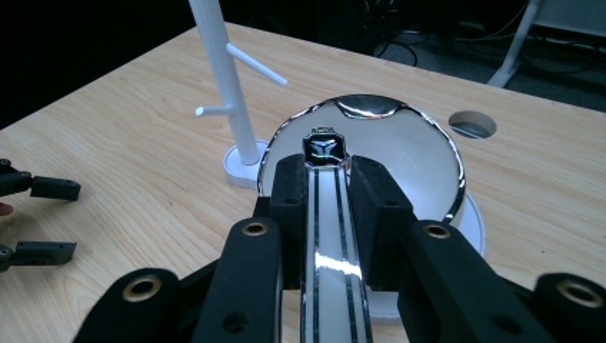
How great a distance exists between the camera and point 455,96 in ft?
1.261

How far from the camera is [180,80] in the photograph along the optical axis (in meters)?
0.488

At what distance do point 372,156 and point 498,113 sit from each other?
0.208m

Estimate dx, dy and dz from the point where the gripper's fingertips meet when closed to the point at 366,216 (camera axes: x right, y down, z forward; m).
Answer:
(0.008, 0.005, -0.030)

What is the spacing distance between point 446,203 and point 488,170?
0.477ft

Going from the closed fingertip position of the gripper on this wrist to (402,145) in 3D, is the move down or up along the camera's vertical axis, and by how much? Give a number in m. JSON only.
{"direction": "up", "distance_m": 0.026}

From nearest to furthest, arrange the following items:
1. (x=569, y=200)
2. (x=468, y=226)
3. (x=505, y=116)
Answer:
(x=468, y=226) → (x=569, y=200) → (x=505, y=116)

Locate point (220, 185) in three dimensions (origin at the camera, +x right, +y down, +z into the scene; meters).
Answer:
(-0.086, 0.015, 0.329)

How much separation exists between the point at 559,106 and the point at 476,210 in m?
0.207

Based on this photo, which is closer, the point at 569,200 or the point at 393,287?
the point at 393,287

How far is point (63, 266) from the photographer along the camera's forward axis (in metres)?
0.283

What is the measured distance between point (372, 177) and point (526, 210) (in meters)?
0.252

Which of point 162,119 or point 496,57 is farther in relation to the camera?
point 496,57

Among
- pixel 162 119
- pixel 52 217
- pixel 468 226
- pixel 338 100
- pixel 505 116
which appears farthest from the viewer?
pixel 162 119

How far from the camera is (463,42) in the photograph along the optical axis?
1709mm

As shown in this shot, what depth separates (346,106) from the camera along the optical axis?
0.665ft

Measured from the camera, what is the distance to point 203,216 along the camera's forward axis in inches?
11.93

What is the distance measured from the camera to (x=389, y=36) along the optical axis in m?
1.789

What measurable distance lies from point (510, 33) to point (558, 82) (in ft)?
1.300

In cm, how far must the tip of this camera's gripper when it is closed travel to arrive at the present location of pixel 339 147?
2.4

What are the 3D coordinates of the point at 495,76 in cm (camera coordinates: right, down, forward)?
(87.0, -42.8, 139.3)

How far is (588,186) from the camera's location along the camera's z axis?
0.276 m

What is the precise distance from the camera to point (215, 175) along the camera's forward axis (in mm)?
339

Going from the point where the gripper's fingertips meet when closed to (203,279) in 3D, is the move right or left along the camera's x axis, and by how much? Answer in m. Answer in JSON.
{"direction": "left", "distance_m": 0.030}

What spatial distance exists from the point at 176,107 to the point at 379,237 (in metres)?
0.426

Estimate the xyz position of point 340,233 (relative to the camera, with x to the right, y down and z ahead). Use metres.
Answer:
(0.011, 0.017, 0.086)

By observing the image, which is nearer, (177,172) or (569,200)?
(569,200)
